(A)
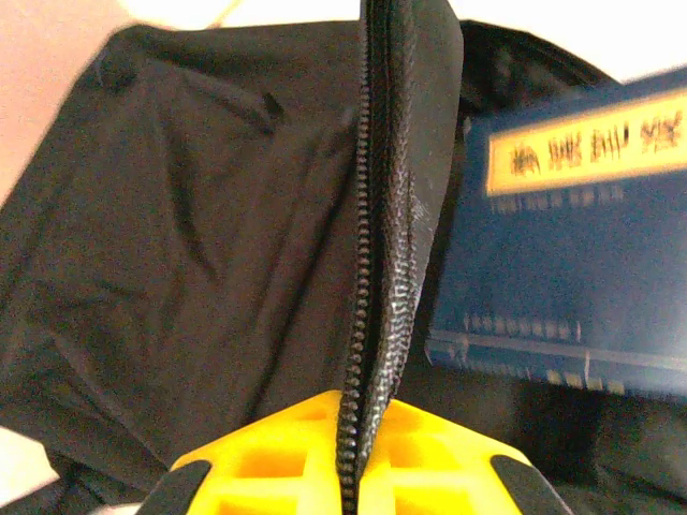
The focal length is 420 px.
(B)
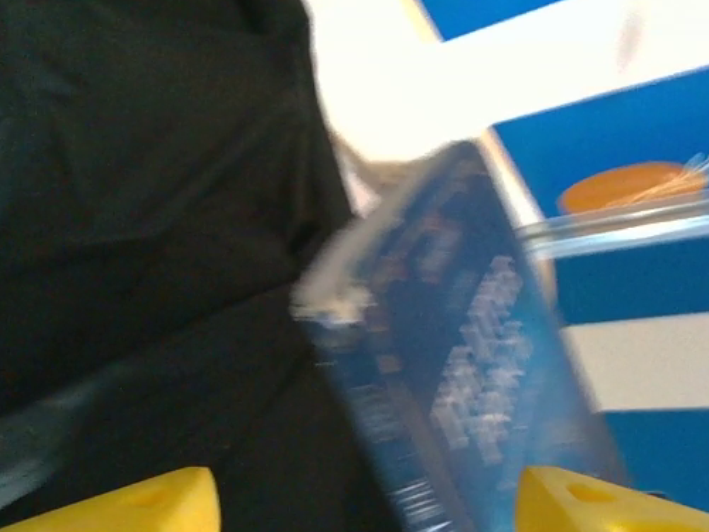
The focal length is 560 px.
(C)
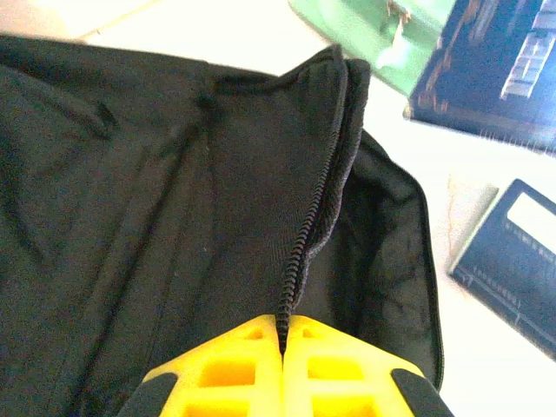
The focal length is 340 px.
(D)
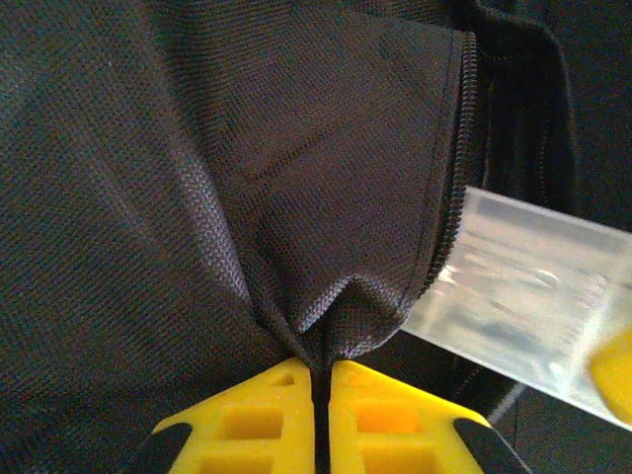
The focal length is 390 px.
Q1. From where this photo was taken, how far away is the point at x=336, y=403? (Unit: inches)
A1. 2.8 inches

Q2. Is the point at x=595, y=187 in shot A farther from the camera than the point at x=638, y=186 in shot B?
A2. no

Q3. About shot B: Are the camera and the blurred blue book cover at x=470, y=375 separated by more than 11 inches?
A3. no

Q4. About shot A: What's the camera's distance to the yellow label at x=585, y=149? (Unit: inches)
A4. 7.2 inches

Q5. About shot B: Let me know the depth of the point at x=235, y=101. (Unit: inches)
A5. 10.8 inches

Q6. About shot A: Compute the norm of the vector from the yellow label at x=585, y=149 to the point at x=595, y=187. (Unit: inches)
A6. 0.7 inches

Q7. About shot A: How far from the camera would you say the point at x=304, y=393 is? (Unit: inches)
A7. 9.4 inches

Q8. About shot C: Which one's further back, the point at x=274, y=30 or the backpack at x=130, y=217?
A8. the point at x=274, y=30

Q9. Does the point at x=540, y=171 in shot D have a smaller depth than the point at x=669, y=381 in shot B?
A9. yes

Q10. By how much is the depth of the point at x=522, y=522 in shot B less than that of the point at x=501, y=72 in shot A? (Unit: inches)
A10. 6.4 inches

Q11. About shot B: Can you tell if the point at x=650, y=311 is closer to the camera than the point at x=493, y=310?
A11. no

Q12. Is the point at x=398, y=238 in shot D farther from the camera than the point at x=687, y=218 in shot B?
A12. no

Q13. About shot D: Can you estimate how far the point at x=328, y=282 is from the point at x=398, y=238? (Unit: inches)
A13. 0.7 inches

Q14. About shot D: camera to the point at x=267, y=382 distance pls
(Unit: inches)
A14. 3.1 inches

